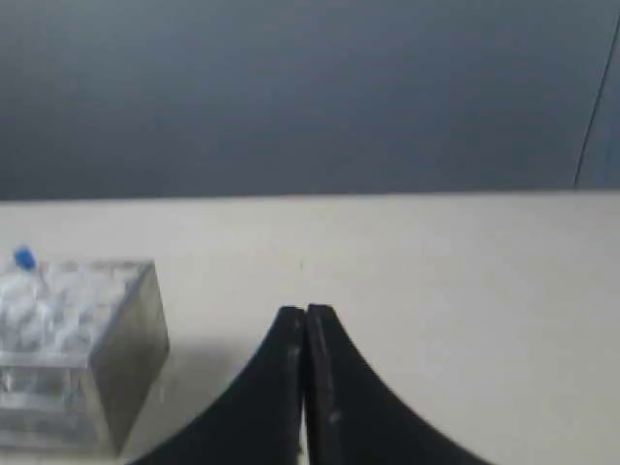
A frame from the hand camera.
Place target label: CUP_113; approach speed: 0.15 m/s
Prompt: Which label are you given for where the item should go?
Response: The label for where it should go is CUP_113.

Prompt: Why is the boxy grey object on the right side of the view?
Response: It's on the left side, not the right.

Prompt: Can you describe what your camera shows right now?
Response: A blurry view shows dark gripper fingers over a pale, mostly empty surface, with a boxy grey object with a small blue spot on the left and a dark blue-grey backdrop behind.

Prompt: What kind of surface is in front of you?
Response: A pale, flat tabletop.

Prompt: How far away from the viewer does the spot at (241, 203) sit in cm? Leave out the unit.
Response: 65.4

